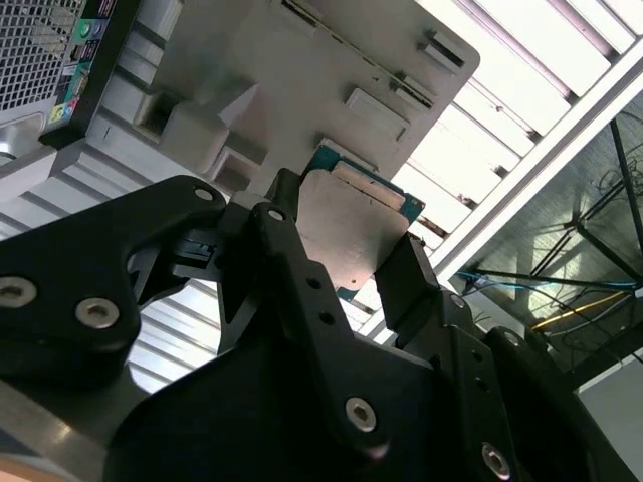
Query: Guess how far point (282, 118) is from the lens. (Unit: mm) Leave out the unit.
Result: 337
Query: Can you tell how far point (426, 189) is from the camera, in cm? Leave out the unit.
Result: 37.3
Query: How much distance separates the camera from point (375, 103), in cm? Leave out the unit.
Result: 32.0
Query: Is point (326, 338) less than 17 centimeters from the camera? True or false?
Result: true
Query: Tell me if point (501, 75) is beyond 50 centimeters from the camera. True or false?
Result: false
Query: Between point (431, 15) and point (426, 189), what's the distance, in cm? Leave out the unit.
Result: 14.4
